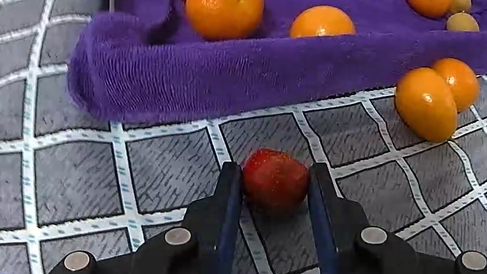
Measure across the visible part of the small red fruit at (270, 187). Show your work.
Real size ≈ 2.2 cm
Edges: (261, 208), (286, 153)
Size in the image = sqrt((286 - 261)^2 + (208 - 153)^2) = 60 px
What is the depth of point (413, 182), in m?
0.15
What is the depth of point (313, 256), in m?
0.11
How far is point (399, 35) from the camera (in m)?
0.16
